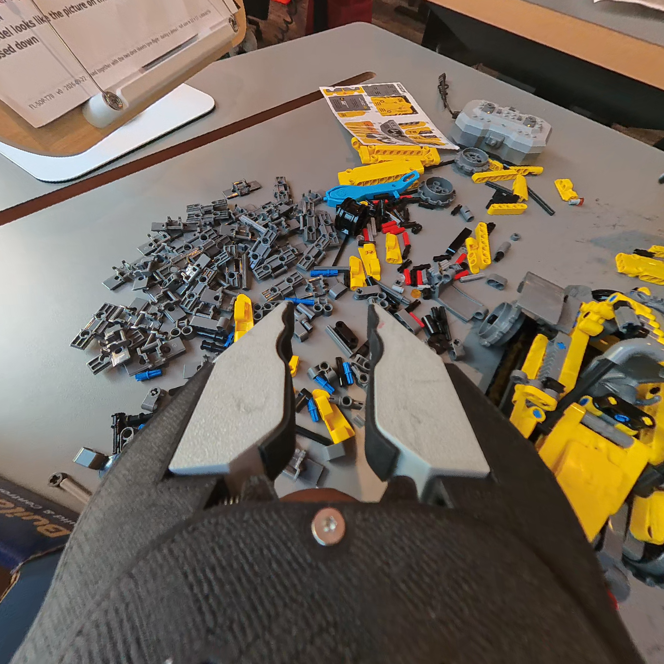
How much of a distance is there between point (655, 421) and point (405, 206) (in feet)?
0.807

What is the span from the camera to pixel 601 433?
14.3 centimetres

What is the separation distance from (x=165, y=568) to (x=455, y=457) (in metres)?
0.060

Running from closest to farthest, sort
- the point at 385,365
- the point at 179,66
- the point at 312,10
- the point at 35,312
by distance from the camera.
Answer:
the point at 385,365 < the point at 35,312 < the point at 179,66 < the point at 312,10

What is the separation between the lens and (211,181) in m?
0.294

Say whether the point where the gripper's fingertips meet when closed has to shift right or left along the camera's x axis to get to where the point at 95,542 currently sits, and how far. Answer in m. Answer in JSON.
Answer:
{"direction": "left", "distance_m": 0.043}

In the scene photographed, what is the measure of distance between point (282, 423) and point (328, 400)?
11.8 cm

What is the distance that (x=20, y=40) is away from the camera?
18.4cm

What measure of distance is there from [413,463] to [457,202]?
31.6cm

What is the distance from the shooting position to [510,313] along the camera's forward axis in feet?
0.633

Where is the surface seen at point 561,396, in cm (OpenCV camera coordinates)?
(12.1, 3.4, 14.7)

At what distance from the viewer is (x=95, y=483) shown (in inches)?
6.40

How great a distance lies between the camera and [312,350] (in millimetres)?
211

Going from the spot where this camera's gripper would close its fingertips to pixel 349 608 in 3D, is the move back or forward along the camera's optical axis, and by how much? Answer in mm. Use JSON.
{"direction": "back", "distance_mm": 111}

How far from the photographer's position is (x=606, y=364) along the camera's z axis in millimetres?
130

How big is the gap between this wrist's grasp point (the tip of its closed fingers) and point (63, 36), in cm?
28.0

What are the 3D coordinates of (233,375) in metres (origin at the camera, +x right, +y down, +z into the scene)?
(-0.031, 0.014, 0.088)

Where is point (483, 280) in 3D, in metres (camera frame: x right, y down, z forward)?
(0.138, -0.046, 0.253)

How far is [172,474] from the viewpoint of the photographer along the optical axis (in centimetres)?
6.2

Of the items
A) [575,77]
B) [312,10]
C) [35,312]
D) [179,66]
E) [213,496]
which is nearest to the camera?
[213,496]

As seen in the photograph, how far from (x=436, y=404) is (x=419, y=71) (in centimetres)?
59.1

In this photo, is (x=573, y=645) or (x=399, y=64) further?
(x=399, y=64)

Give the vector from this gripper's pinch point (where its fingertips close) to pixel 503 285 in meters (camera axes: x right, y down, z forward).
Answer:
(0.152, -0.026, 0.095)

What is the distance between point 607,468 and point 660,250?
279mm

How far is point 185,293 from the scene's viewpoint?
0.736ft

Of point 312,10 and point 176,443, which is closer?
point 176,443

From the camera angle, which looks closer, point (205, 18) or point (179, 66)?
point (179, 66)
